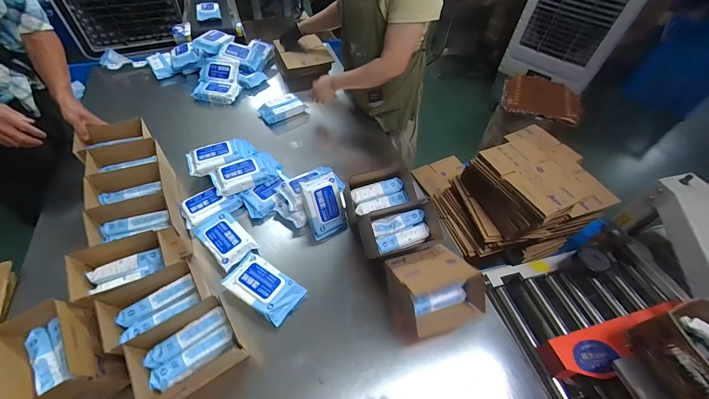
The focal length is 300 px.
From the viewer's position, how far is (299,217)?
0.891 metres

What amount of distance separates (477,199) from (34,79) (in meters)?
1.493

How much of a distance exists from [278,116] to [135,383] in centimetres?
98.8

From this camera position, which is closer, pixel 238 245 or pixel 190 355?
pixel 190 355

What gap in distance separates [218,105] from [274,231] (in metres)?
0.761

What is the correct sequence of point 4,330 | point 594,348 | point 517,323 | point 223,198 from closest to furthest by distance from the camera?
point 4,330
point 594,348
point 517,323
point 223,198

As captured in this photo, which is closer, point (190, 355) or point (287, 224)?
point (190, 355)

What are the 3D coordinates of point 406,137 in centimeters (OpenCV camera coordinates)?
(24.5, -29.4, 144.3)

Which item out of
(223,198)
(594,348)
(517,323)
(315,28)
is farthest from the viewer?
(315,28)

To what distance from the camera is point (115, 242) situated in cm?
69.8

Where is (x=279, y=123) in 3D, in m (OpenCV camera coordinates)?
(-0.310, -0.316, 1.265)

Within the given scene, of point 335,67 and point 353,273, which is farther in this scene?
point 335,67

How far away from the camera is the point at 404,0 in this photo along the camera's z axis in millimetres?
1048

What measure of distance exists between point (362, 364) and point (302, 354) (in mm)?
135

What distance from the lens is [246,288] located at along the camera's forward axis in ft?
2.436

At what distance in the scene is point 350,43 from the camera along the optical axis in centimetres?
119.4

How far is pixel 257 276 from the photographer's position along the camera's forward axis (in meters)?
0.755

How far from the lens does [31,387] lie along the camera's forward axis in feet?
1.747

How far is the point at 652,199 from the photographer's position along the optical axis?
0.942m

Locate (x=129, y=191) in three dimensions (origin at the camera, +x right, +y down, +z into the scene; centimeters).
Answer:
(-59.6, -2.0, 80.5)

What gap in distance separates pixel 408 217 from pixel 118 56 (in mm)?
2492

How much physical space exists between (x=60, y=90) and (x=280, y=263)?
807 mm

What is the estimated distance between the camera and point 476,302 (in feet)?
2.287
